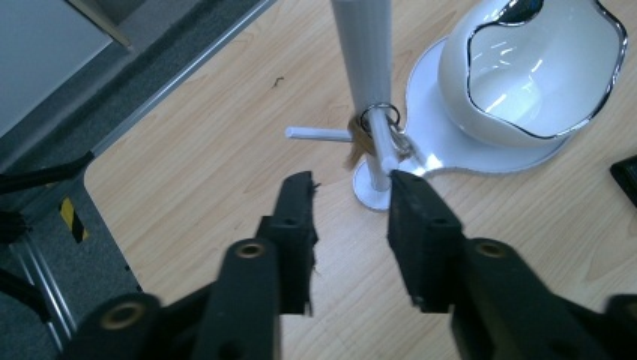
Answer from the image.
Looking at the spot at (401, 182) and the spot at (15, 233), the camera sits closer to the spot at (401, 182).
The spot at (62, 23) has a depth from the camera of one hundred seven centimetres.
The Euclidean distance from the spot at (173, 123) to the spot at (401, 182) measures thirty-nine centimetres.
From the spot at (332, 213) to the spot at (487, 213) it is fifteen centimetres.
In this image, the depth of the spot at (332, 213) is roughly thirty-five centimetres.
